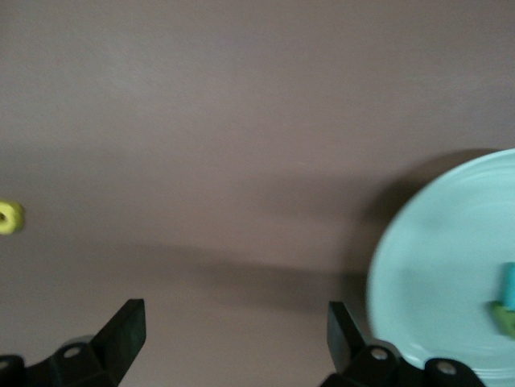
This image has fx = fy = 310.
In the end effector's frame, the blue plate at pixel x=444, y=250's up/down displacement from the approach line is 12 millimeters up.
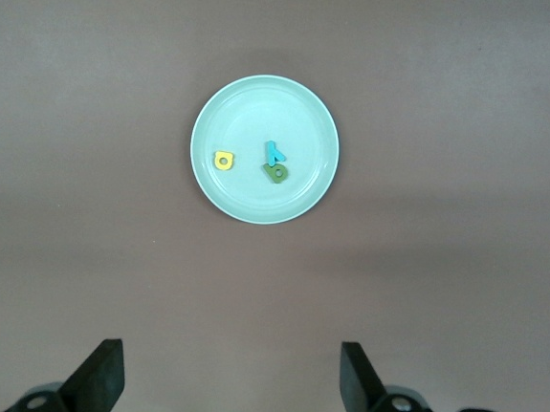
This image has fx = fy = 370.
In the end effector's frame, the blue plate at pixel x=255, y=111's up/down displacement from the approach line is 161 millimeters up.
